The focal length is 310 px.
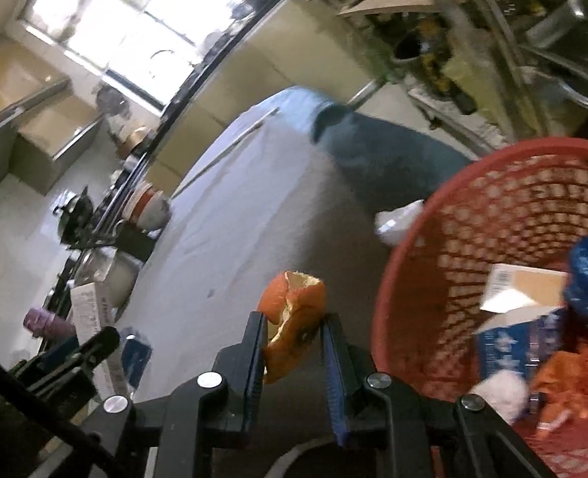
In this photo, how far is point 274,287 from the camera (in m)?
0.127

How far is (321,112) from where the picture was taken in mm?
345

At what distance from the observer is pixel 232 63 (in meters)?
1.415

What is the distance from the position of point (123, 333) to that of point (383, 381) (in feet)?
1.459

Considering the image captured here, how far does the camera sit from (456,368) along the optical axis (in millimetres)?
236

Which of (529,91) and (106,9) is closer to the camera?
(529,91)

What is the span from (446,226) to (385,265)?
0.234 ft

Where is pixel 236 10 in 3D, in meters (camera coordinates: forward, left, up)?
(1.504, 0.341, 1.382)

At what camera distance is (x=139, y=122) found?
2041mm

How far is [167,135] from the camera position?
1.639 meters

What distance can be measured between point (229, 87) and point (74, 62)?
142.1 centimetres

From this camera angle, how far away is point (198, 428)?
0.215 ft

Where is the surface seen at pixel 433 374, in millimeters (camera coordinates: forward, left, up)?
(220, -114, -110)

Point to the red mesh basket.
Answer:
(534, 195)

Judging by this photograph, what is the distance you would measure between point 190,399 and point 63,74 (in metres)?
2.693

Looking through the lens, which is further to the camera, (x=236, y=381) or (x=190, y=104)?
(x=190, y=104)

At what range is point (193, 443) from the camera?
6.1 centimetres

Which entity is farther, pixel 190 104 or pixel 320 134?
pixel 190 104
